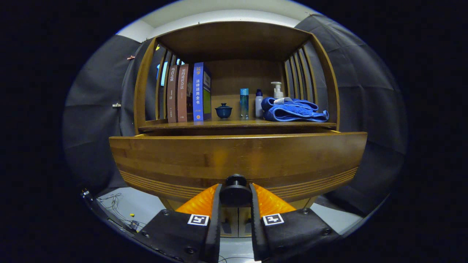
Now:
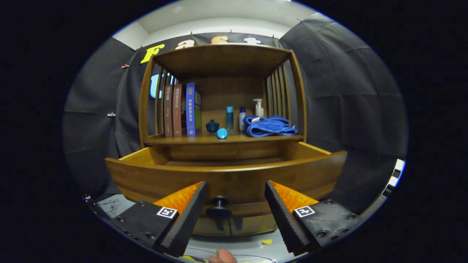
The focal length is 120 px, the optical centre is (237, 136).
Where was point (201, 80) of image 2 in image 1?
[210, 63]
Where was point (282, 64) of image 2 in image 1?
[303, 46]
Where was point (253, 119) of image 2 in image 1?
[275, 100]
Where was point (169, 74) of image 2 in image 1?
[175, 56]
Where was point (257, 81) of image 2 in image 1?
[273, 65]
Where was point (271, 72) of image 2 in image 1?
[289, 56]
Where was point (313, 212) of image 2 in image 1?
on the gripper
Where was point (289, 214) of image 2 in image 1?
on the gripper
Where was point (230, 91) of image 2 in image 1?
[244, 74]
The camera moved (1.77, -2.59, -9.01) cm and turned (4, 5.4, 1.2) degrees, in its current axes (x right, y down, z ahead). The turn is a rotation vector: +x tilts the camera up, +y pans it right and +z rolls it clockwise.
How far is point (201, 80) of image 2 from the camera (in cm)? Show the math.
Same point in image 1: (210, 63)
Lens distortion: too large to triangulate
Depth ≈ 62.6 cm
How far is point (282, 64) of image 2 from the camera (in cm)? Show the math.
Same point in image 1: (303, 46)
Lens distortion: too large to triangulate
Depth ≈ 42.6 cm
